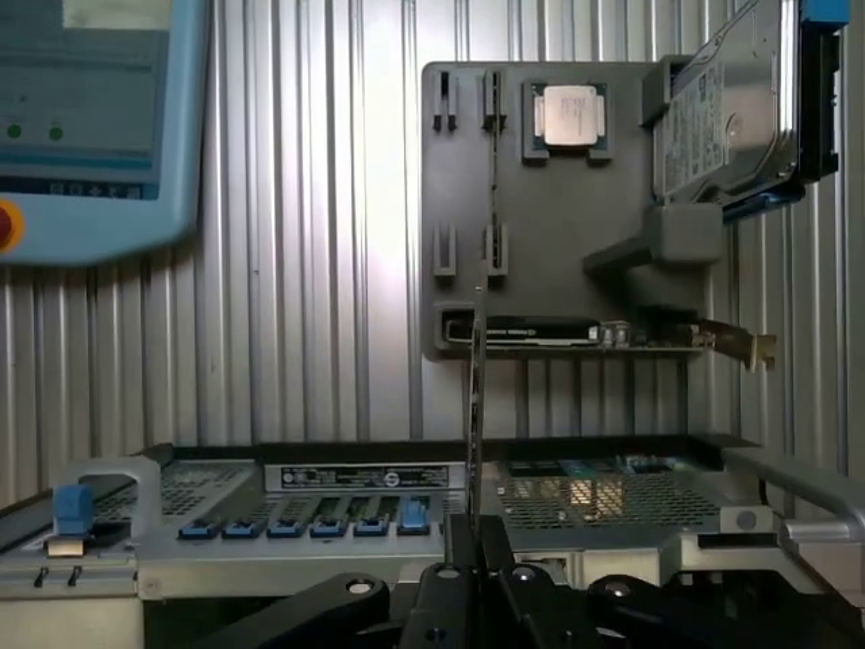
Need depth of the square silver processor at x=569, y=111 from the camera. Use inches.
14.7in
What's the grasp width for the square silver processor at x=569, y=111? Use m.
0.049m
